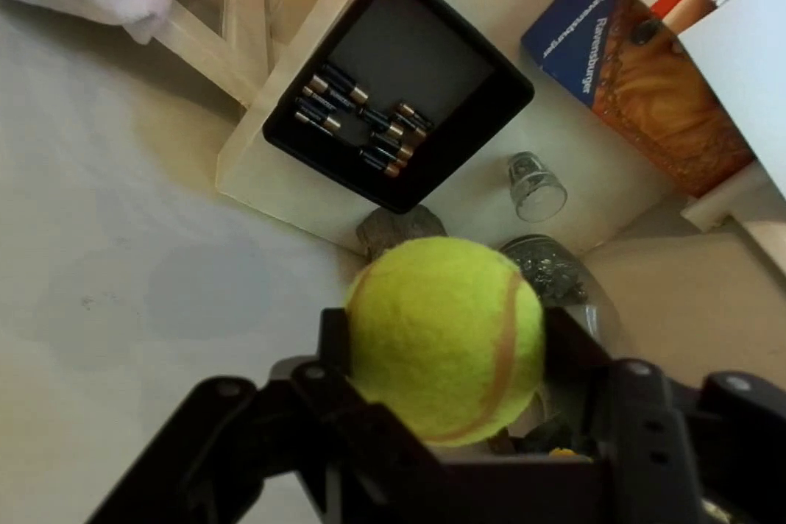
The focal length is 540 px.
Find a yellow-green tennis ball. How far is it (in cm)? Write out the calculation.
Pixel: (442, 302)
Edge pixels: (438, 238), (455, 445)
Apparent span = √((455 − 438)² + (445 − 238)²) = 208 px
Physical span ≈ 6.2 cm
Distance from the camera = focal length × physical span ÷ apparent span = 540 × 6.2 ÷ 208 = 16.1 cm
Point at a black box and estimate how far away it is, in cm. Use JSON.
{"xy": [416, 56], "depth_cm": 45.1}
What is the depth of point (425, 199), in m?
0.591
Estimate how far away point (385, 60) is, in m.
0.450
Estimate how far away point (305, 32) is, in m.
0.469
